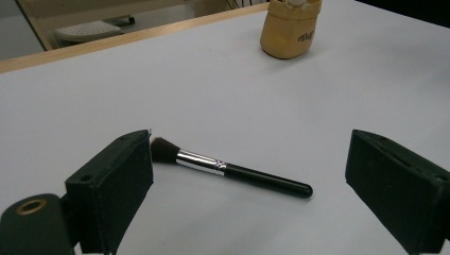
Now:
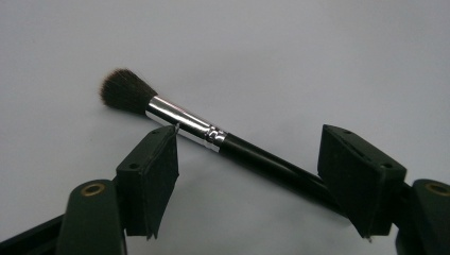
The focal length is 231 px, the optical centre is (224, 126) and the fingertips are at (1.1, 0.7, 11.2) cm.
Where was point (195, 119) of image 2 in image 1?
[206, 158]
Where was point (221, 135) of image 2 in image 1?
[223, 164]
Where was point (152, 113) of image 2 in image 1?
[180, 159]
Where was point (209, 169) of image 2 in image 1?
[217, 188]
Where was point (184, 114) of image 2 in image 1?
[199, 156]
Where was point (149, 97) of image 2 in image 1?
[176, 151]
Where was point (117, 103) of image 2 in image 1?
[157, 158]
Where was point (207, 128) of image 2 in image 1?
[214, 162]
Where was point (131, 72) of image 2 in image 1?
[163, 138]
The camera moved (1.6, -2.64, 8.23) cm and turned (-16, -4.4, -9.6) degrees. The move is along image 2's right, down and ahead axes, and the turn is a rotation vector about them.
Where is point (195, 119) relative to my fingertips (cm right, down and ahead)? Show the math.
In image 1: (206, 158)
Lens distortion: small
Corrected for the turn = (206, 158) rotated by (16, 4.4, 9.6) degrees = (224, 91)
Shift in x = 224 - 195 = 29 px
Pixels from centre = 224 - 224 = 0 px
Depth = (focal length · move right - pixels from centre · move ahead) / shift = (231 · 1.6 - 0 · 8.23) / 29 = (369.6 - 0) / 29 = 369.6 / 29 = 12.7 cm
Right of the camera = (x - centre x) · depth / focal length = (195 - 224) · 12.7 / 231 = -1.6 cm
Down from the camera = (y - centre y) · depth / focal length = (119 - 126) · 12.7 / 231 = -0.4 cm
From the fingertips = (right, down, depth) - fingertips = (-1.6, -0.4, 12.7) - (1.1, 0.7, 11.2) = (-2.7, -1.1, 1.5) cm
Would the fingertips close on that exact spot? no
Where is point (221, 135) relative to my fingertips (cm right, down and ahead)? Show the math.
In image 1: (223, 164)
Lens distortion: small
Corrected for the turn = (223, 164) rotated by (16, 4.4, 9.6) degrees = (240, 100)
Shift in y = 100 - 135 = -35 px
Pixels from centre = 100 - 126 = -26 px
Depth = (focal length · move down - pixels from centre · move ahead) / shift = (231 · (-2.64) - (-26) · 8.23) / (-35) = (-609.84 - (-213.98)) / (-35) = -395.86 / (-35) = 11.3 cm
Right of the camera = (x - centre x) · depth / focal length = (221 - 224) · 11.3 / 231 = -0.1 cm
Down from the camera = (y - centre y) · depth / focal length = (135 - 126) · 11.3 / 231 = 0.4 cm
From the fingertips = (right, down, depth) - fingertips = (-0.1, 0.4, 11.3) - (1.1, 0.7, 11.2) = (-1.2, -0.3, 0.1) cm
Would the fingertips close on that exact spot? yes
